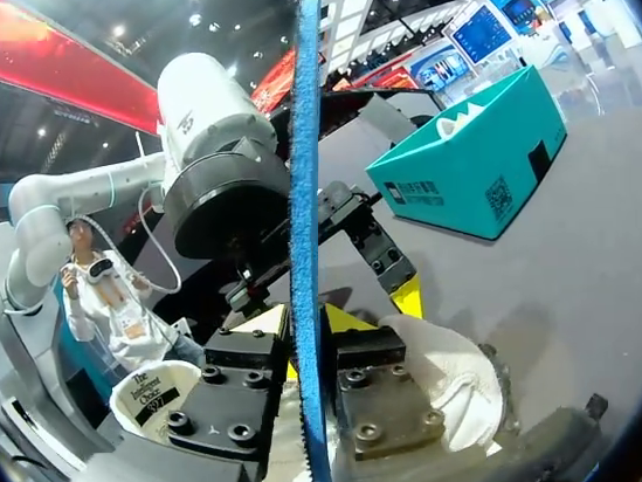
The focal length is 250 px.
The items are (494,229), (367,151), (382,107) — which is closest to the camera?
(494,229)

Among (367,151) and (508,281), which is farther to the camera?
(367,151)

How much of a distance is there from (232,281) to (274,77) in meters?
5.75

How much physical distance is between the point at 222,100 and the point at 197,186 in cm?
11.9

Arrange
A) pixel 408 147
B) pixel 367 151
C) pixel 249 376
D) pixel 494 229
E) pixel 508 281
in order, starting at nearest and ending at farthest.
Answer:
pixel 249 376, pixel 508 281, pixel 494 229, pixel 408 147, pixel 367 151

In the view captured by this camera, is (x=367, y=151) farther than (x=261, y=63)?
No

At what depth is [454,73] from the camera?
16.890 feet

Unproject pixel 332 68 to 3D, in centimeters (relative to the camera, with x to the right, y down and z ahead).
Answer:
(42.7, -505.2, 605.5)

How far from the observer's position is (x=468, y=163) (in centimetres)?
23.4

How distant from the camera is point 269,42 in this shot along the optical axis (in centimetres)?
498.8

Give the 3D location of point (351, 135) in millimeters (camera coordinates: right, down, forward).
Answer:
(331, -1100, 2424)

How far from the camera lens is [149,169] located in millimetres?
513

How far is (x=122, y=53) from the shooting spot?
2679mm

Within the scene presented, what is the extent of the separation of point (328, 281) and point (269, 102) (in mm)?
6559

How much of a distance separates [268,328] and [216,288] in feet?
9.01

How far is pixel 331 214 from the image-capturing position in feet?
0.49

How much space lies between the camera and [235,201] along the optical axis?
0.401ft

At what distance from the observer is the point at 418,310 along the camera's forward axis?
5.29 inches

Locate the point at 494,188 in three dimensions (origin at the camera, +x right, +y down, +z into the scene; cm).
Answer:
(21.1, -5.6, 24.3)

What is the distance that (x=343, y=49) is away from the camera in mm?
5765

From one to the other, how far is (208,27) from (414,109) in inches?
193.40

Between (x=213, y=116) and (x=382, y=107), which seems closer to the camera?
(x=213, y=116)

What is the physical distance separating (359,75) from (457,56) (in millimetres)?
3193
